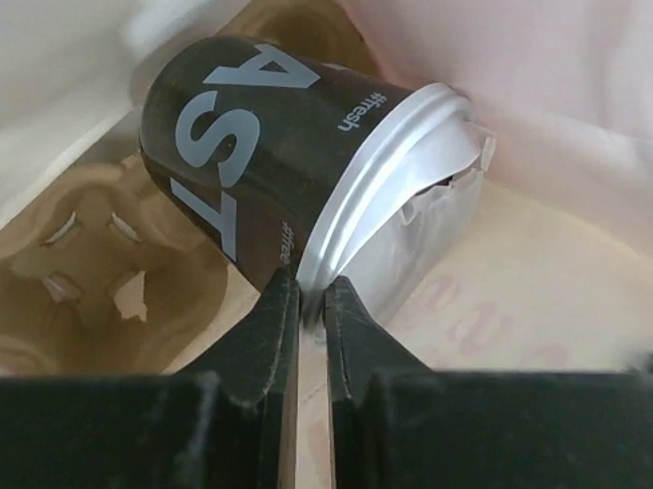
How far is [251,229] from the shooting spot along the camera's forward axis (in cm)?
15.0

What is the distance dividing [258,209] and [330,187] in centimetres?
2.6

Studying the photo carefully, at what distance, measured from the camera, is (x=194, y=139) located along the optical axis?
0.160m

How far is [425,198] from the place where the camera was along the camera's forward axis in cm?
15.7

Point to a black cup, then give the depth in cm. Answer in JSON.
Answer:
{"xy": [239, 165], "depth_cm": 14.8}

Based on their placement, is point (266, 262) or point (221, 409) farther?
point (266, 262)

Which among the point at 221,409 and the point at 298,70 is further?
the point at 298,70

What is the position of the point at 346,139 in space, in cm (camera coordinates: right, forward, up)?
(0.5, 13.2, 2.7)

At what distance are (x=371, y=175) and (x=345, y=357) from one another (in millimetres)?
57

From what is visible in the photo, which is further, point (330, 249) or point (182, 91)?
point (182, 91)

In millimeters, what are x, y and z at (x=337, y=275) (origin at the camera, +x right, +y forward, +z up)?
(3, 132, -8)

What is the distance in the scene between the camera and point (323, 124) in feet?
0.451

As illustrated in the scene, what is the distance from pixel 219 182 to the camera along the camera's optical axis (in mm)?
155

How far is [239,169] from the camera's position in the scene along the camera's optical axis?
0.148 meters

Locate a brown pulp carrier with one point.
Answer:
(66,285)

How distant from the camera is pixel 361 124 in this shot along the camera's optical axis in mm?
134

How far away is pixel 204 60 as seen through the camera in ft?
0.551

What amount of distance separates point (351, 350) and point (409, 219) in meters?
0.076
